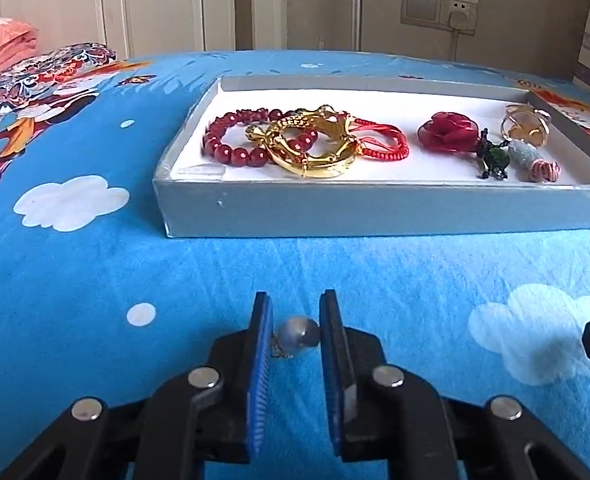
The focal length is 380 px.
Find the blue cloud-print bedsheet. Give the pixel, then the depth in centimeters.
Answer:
(111, 274), 16.4 centimeters

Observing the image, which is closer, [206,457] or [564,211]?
[206,457]

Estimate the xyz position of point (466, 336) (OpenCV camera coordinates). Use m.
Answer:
(0.067, 0.039, 0.137)

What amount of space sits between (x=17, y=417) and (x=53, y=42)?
1.227 metres

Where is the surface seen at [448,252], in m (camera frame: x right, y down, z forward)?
(0.073, 0.007, 0.175)

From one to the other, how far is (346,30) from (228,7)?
0.923ft

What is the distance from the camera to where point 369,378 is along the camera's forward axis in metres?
0.080

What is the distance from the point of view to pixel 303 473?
0.328 feet

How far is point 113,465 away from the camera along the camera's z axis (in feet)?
0.210

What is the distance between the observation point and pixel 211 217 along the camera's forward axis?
0.175 meters

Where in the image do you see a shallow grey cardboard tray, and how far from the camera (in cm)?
(398, 212), 17.3 cm

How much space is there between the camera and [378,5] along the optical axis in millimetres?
726

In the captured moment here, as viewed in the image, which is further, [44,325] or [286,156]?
[286,156]

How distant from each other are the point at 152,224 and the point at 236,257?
0.174ft

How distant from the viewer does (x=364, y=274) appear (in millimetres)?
165

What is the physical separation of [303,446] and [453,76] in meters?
0.466

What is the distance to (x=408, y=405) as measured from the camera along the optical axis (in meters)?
0.071

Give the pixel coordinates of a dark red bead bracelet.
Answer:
(236, 140)

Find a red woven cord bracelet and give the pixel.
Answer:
(382, 146)

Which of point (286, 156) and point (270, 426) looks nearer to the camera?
point (270, 426)

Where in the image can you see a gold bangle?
(311, 149)

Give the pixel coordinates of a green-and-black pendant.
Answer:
[494,159]

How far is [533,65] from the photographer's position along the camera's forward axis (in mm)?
704
